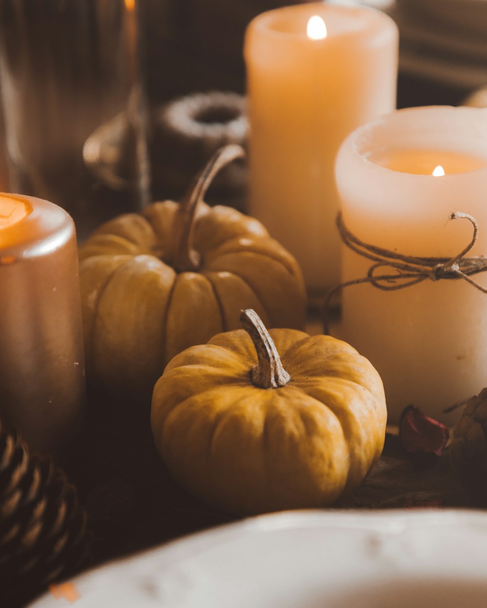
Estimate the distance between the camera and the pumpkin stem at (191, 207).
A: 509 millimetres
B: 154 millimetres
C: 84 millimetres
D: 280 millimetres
A
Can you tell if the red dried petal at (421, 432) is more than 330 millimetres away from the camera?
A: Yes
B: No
A
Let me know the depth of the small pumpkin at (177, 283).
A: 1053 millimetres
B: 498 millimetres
B
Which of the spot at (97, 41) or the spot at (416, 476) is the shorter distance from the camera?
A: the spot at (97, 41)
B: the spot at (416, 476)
B
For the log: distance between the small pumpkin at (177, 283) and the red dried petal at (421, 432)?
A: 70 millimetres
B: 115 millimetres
B
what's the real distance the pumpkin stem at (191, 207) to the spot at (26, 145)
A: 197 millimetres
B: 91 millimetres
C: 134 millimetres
C
